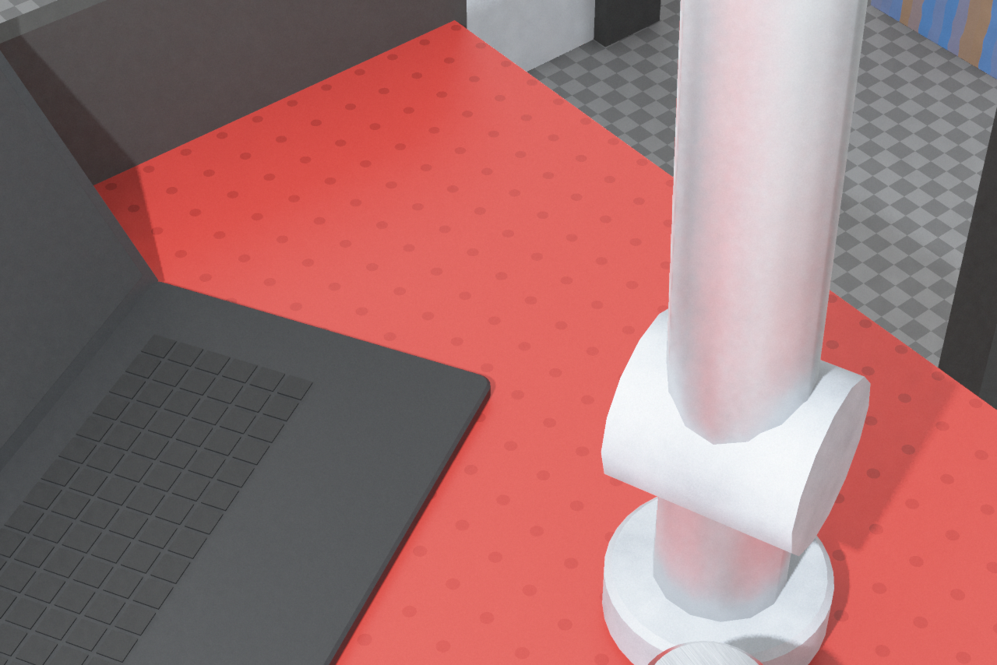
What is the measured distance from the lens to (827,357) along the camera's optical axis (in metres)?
1.17

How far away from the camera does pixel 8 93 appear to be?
1.12m

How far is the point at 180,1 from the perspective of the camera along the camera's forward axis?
1251mm

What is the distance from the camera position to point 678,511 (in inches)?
36.78

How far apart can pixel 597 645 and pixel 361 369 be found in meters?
0.24

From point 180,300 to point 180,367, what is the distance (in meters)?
0.06

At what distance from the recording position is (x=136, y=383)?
1.13m

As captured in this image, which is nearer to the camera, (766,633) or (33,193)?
(766,633)

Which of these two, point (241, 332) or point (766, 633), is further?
point (241, 332)

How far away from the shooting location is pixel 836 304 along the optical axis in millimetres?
1202

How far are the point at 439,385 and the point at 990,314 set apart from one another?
83.5 cm

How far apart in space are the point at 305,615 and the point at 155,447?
157mm

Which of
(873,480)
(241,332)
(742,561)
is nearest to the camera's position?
(742,561)

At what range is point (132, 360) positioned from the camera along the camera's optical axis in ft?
3.77

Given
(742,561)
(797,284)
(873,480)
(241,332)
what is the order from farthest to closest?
(241,332) > (873,480) > (742,561) > (797,284)

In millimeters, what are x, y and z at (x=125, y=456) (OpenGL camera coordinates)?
(-219, -73, -1091)

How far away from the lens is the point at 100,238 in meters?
1.17

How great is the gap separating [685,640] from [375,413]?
25.4 cm

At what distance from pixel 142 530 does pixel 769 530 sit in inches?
14.55

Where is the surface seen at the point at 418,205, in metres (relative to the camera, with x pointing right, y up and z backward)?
(-0.055, 0.087, -1.275)

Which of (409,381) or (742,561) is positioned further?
(409,381)

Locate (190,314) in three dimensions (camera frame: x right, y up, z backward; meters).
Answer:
(-0.195, 0.012, -1.180)

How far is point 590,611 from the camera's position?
102.3 centimetres
